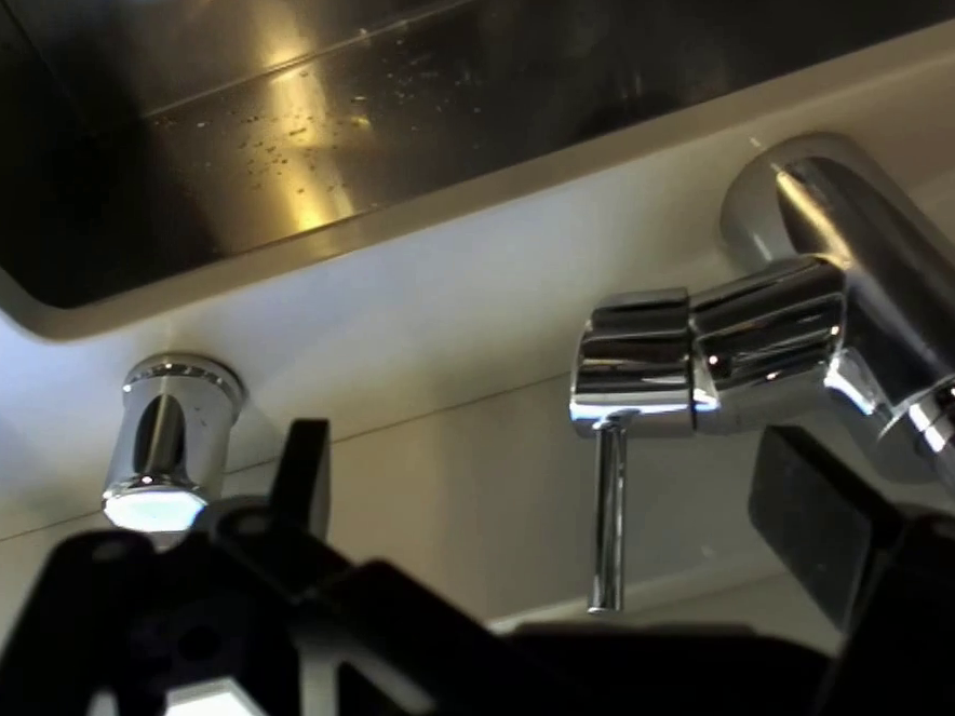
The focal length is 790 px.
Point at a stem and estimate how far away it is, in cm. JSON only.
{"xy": [904, 258], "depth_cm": 23.2}
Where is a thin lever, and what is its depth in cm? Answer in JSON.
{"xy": [608, 527], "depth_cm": 23.3}
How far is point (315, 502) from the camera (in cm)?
13.1
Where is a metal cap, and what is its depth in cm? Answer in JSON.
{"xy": [172, 435], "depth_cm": 29.0}
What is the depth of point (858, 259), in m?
0.238
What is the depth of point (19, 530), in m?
0.374
